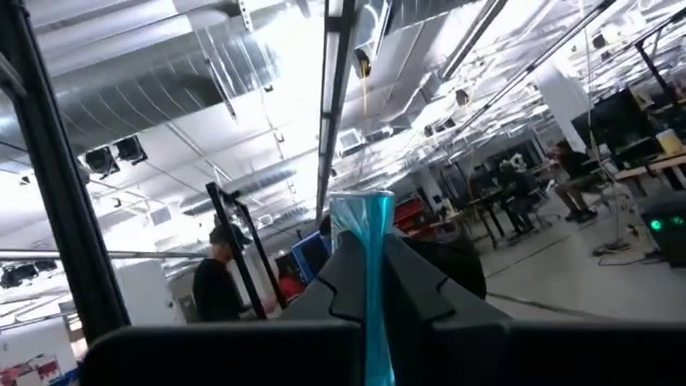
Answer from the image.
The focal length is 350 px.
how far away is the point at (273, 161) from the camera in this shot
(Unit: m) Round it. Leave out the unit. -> 5.3
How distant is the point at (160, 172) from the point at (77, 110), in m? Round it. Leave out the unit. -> 2.1
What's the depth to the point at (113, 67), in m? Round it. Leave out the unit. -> 2.1
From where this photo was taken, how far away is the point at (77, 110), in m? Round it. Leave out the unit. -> 2.1
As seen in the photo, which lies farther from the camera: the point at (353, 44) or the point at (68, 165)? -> point at (353, 44)
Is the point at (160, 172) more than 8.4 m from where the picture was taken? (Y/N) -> N
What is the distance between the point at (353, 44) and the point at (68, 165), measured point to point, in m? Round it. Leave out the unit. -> 1.8
